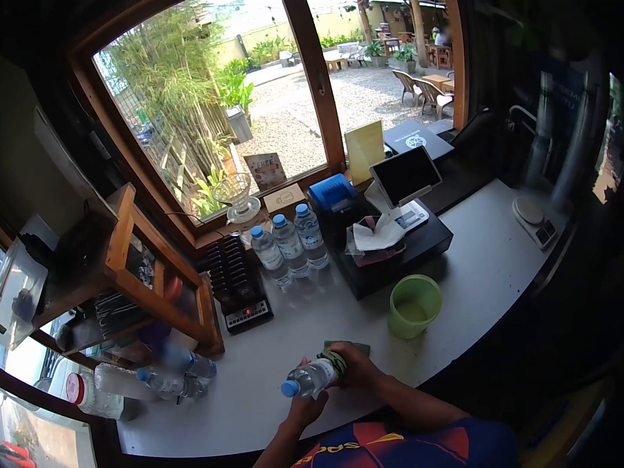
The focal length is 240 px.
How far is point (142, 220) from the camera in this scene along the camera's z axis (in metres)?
0.528

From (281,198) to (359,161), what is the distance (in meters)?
0.289

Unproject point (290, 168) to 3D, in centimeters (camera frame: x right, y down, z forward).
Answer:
(-27.9, -88.2, 316.7)

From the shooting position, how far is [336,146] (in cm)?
86.7

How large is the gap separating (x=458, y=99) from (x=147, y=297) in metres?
1.467

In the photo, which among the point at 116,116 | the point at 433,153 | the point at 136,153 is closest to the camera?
the point at 116,116

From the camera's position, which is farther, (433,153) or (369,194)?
(433,153)

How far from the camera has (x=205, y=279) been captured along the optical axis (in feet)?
2.544

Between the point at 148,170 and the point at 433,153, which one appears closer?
the point at 148,170

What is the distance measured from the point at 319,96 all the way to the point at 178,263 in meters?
0.716

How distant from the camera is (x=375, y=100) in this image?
4.061m

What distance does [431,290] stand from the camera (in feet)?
1.652

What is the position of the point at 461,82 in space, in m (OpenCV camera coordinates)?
(0.746, -0.710, 0.813)

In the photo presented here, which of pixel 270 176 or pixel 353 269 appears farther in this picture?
pixel 270 176

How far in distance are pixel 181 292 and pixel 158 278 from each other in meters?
0.121

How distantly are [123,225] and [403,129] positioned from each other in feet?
4.003

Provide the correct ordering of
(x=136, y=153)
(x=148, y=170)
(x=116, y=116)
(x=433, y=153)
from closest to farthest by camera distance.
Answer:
1. (x=116, y=116)
2. (x=136, y=153)
3. (x=148, y=170)
4. (x=433, y=153)

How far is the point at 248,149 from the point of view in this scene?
388.2 cm

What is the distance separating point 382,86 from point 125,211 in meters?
5.833

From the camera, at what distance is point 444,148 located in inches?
34.62

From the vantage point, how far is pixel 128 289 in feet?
1.187

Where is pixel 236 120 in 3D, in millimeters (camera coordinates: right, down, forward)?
(-1278, -1963, 3669)

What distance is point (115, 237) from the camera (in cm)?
34.6
